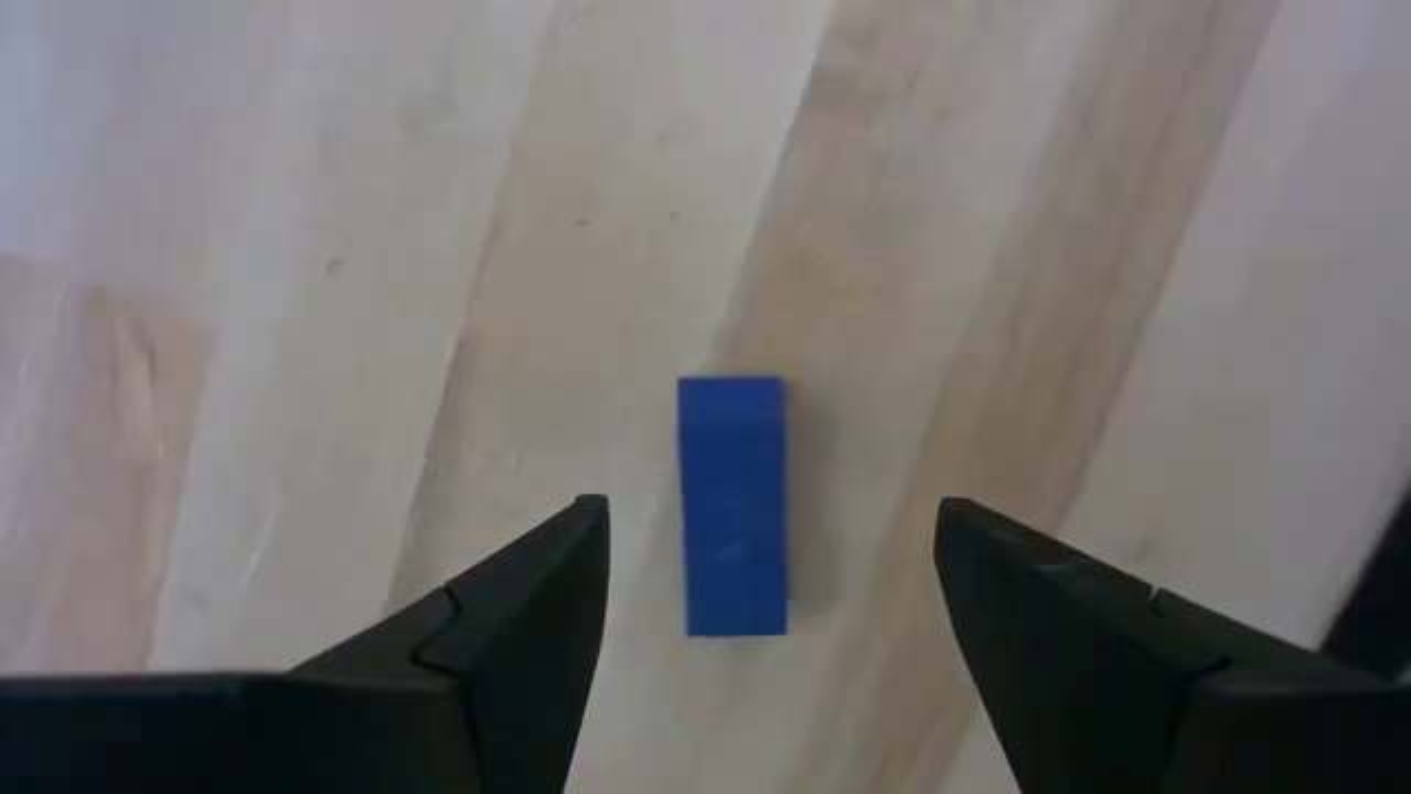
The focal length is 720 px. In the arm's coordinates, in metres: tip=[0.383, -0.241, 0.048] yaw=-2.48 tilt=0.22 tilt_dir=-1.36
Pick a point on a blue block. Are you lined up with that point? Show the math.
Blue block: at (735, 506)
Going straight down, the gripper lands at: (748, 477)
Gap right in the image ~ -0.003 m
Gap up in the image ~ -0.005 m
Image right, in the arm's axes = (cos(yaw), sin(yaw)) = (cos(-2.48), sin(-2.48)) = (-0.789, -0.614)
Image up, in the arm's axes = (-sin(yaw), cos(yaw)) = (0.614, -0.789)
Move = gap right * image right + gap up * image up = -0.003 * (-0.789, -0.614) + (-0.005) * (0.614, -0.789) = (-0.001, 0.006) m
Goal = tip + move = (0.383, -0.241) + (-0.001, 0.006) = (0.382, -0.235) m
Distance to move = sqrt((-0.001)**2 + 0.006**2) = 0.006 m
Lined up (within 0.02 m)? 0.006 < 0.02, so yes
